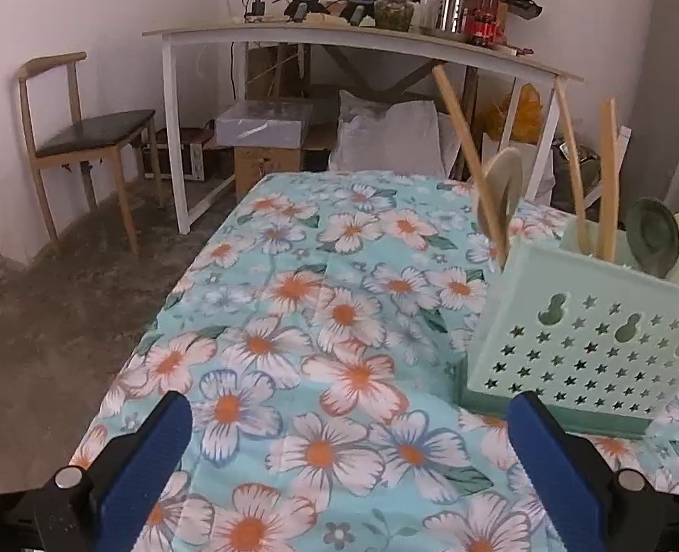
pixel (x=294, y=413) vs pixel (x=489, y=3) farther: pixel (x=489, y=3)
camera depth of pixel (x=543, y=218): 469 millimeters
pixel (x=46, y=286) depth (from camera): 1026 millimeters
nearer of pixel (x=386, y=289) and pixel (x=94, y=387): pixel (x=386, y=289)
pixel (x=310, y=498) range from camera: 198 millimeters
